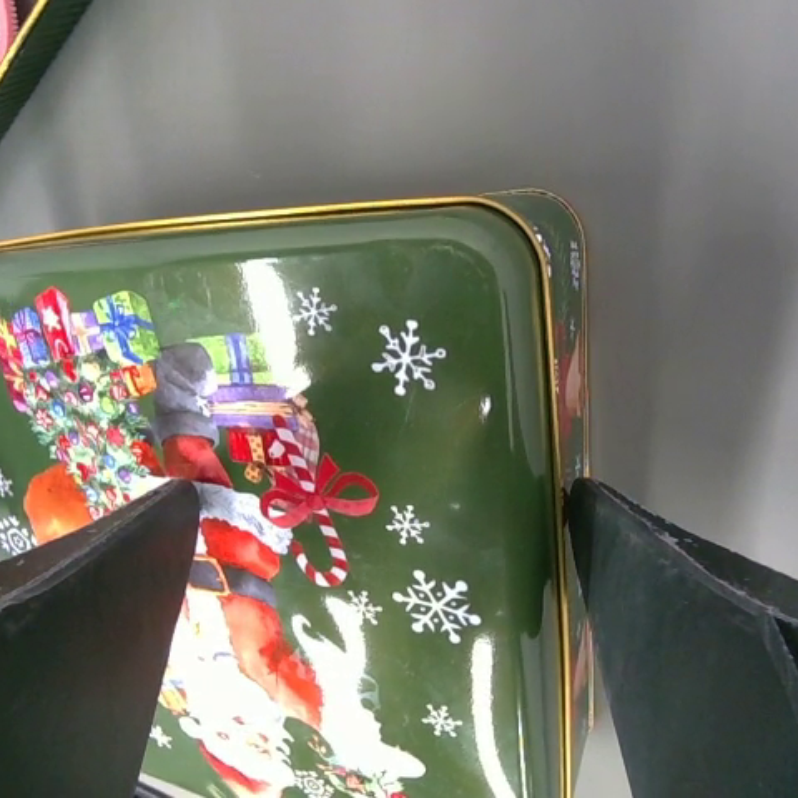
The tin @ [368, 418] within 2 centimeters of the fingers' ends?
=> No
